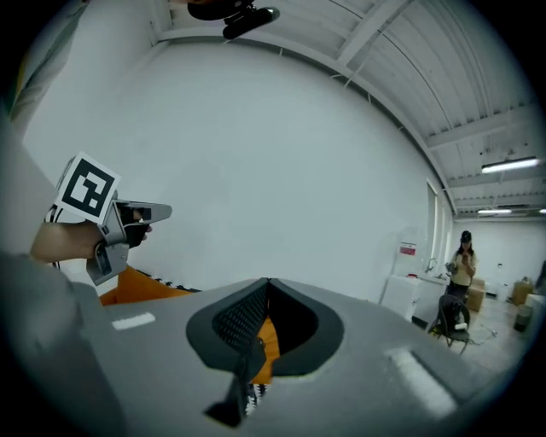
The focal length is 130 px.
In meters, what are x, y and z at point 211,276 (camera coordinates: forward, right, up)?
(0.605, -0.315, -0.316)

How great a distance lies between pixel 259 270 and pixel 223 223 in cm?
31.9

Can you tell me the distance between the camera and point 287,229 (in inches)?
27.67

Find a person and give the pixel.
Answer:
[463,260]

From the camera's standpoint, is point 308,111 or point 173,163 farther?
point 308,111

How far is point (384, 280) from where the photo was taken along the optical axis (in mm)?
890

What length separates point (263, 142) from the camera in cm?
69.7

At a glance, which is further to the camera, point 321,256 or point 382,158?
point 382,158

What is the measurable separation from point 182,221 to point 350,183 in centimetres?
107.6

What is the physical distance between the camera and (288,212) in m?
0.710

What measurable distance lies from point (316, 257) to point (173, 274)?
0.821m

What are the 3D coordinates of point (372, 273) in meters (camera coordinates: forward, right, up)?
(0.846, 0.831, -0.467)

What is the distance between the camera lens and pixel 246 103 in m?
0.683

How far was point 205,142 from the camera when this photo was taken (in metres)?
0.625

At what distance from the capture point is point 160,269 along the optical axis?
0.542m

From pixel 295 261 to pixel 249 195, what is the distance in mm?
447

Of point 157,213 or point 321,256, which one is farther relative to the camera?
point 321,256

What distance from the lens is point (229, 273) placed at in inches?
24.64
